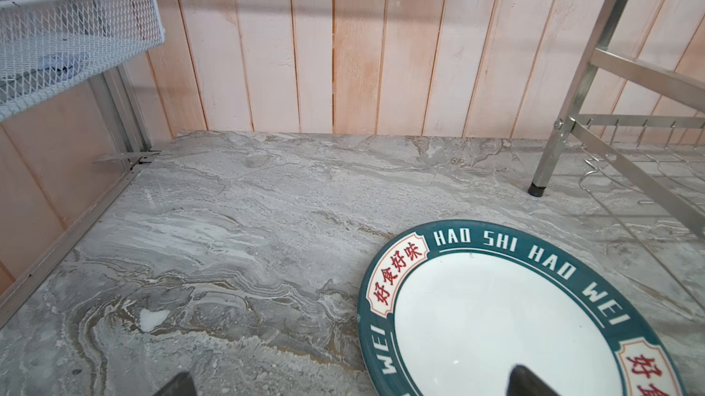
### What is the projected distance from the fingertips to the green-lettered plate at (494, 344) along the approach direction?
Close to 9.1 cm.

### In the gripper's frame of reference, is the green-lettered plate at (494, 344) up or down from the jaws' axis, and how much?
Move 9.2 cm down.

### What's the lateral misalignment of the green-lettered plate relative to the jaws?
From here, 9.8 cm to the right.

